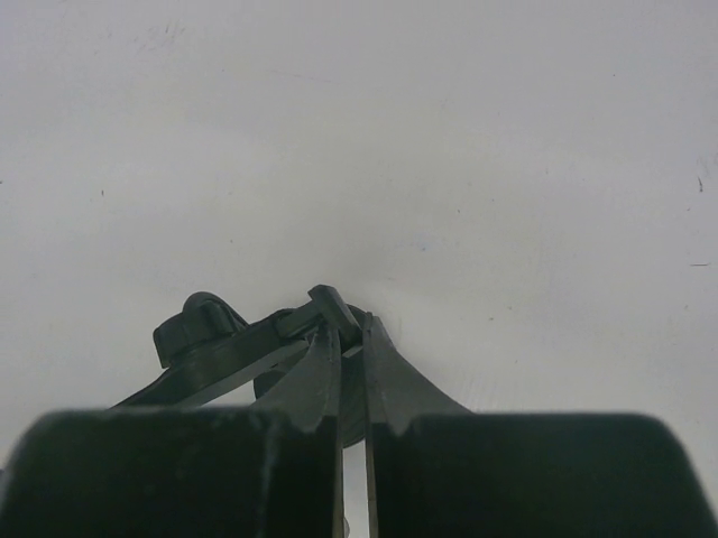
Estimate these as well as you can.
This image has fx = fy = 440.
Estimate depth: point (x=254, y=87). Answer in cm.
Close to 44.1 centimetres.
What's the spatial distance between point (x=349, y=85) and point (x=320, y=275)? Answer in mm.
It comes to 195 millimetres.
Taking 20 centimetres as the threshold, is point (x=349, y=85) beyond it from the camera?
Yes
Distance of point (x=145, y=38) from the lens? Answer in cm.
I'd estimate 48.8 centimetres.
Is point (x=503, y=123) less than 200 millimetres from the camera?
No
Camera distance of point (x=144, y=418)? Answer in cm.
It's about 3.5 centimetres away.
